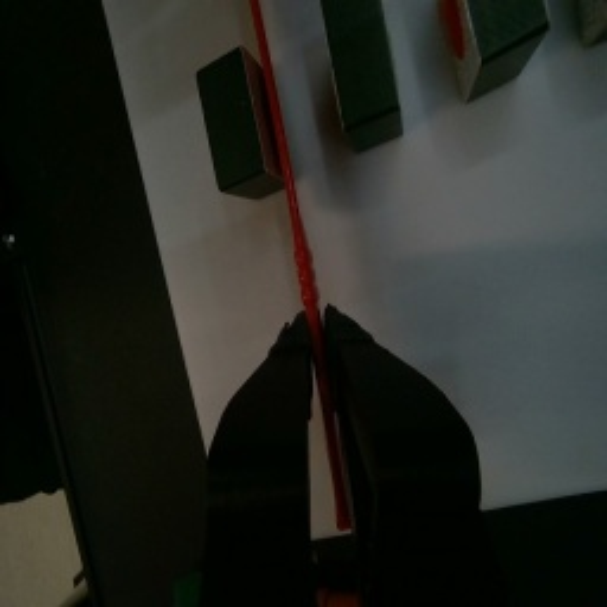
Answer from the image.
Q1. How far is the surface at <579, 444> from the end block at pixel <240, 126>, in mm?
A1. It's about 170 millimetres.

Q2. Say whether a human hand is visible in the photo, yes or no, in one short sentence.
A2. No, there is no human hand in view.

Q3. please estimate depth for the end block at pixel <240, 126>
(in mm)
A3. The camera is 136 millimetres from the end block at pixel <240, 126>.

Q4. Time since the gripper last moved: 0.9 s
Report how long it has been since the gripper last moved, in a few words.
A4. 0.9 s

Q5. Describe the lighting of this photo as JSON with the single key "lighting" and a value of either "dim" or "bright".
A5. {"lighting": "dim"}

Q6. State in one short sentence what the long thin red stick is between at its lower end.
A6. The lower end of the red stick is between the two black gripper jaws.

